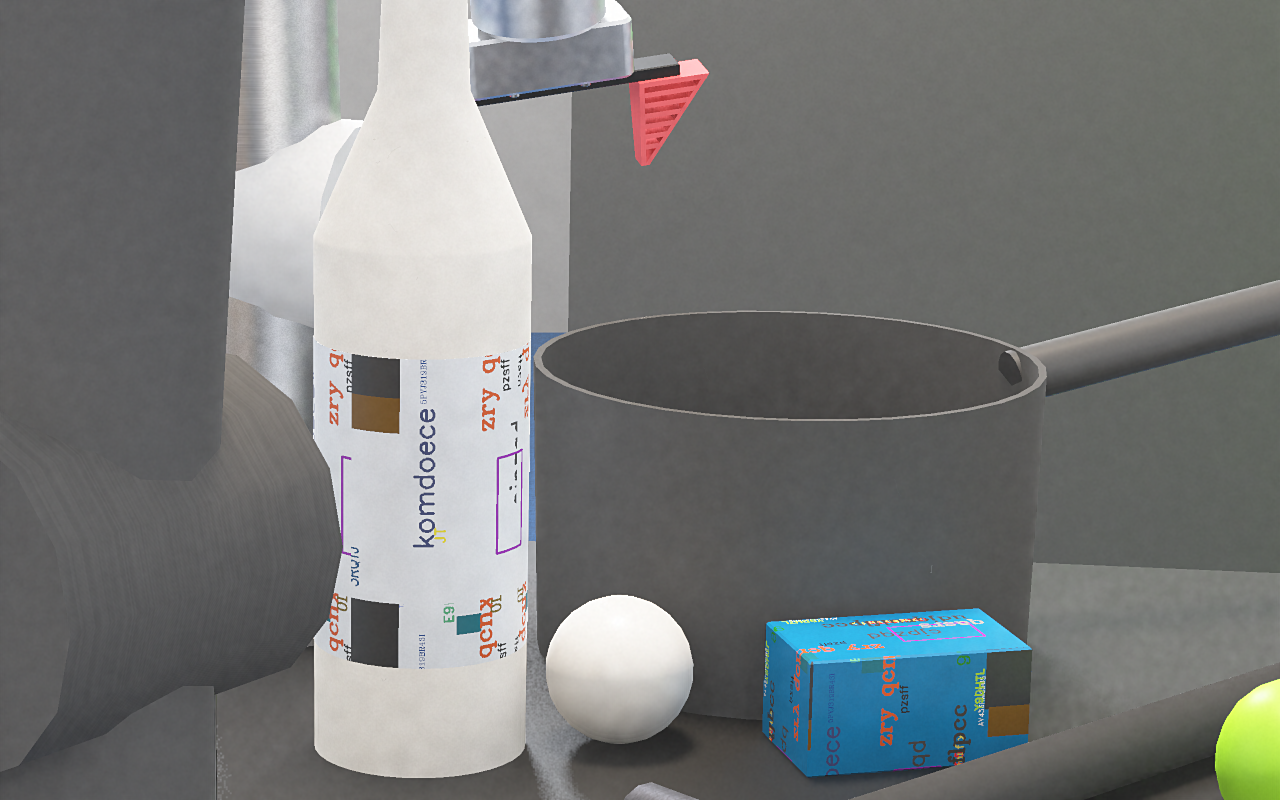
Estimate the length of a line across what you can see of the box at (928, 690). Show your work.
Actual span ≈ 9.7 cm
Endpoints: (763, 701), (1030, 684)
Apparent span = √((1030 − 763)² + (701 − 684)²) = 268 px
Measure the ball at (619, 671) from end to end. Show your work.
Actual span ≈ 5.3 cm
Endpoints: (619, 595), (619, 743)
Apparent span = 743 − 595 = 148 px
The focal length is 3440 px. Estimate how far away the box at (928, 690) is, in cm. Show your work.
Depth = focal length × actual span ÷ apparent span = 3440 × 9.7 ÷ 268 = 124.5 cm
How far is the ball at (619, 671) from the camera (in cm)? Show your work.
Depth = focal length × actual span ÷ apparent span = 3440 × 5.3 ÷ 148 = 123.2 cm
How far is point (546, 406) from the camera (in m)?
1.313
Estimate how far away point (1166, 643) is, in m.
1.381
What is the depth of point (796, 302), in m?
3.122
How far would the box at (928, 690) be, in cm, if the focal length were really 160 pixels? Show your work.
Depth = focal length × actual span ÷ apparent span = 160 × 9.7 ÷ 268 = 5.8 cm
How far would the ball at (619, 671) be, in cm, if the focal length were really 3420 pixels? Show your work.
Depth = focal length × actual span ÷ apparent span = 3420 × 5.3 ÷ 148 = 122.5 cm
